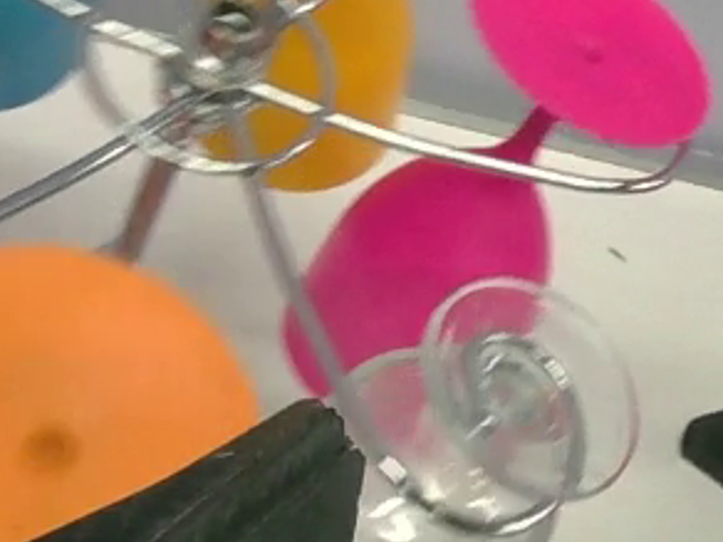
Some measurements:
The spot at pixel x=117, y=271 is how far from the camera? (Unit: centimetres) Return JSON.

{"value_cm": 21.8}

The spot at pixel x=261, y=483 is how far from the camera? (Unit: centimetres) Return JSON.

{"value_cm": 11.6}

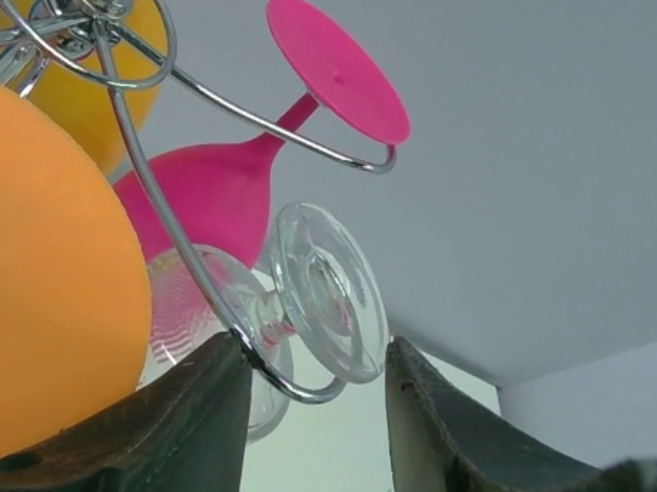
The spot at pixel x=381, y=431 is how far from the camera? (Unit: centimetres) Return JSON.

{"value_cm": 74.0}

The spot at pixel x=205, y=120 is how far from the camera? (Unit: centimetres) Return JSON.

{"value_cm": 54.7}

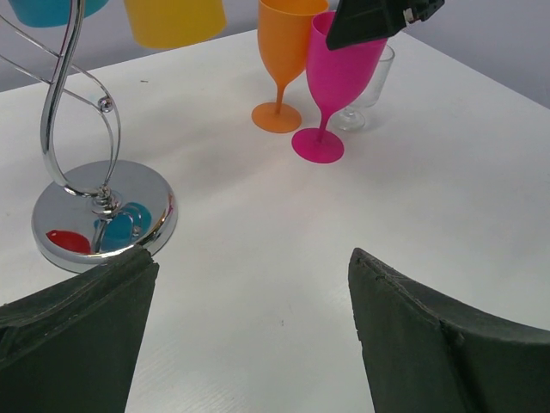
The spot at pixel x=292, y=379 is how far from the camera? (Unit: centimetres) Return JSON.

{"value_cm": 31.7}

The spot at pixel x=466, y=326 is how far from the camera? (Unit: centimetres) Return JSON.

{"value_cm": 7.2}

